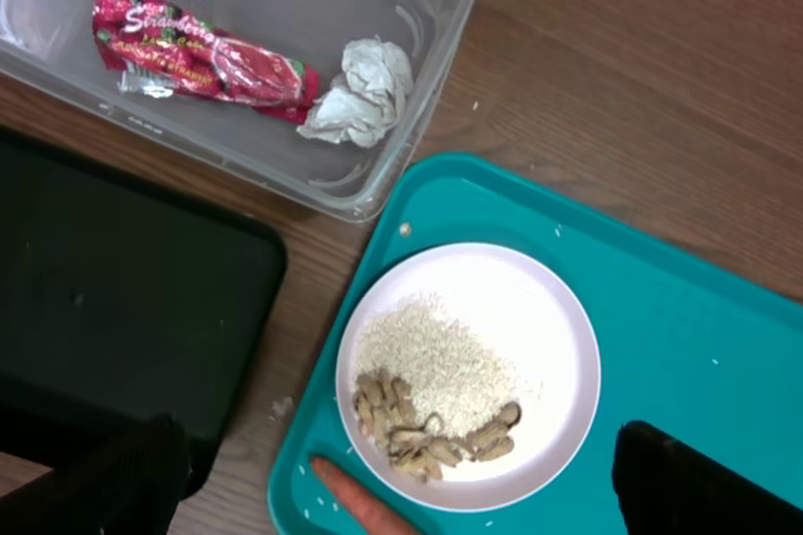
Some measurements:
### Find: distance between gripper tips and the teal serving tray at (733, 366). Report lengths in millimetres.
382 millimetres

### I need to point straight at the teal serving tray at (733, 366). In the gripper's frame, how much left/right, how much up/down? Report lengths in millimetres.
right: 258 millimetres, then down: 160 millimetres

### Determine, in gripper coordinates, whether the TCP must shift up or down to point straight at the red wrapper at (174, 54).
up

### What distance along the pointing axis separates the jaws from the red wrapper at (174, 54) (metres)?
0.263 metres

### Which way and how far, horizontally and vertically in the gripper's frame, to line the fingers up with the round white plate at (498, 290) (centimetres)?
right: 7.0 centimetres, then down: 9.6 centimetres

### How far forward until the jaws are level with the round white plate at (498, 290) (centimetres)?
23.8 centimetres

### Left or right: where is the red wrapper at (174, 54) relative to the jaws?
left

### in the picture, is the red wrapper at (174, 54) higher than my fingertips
yes

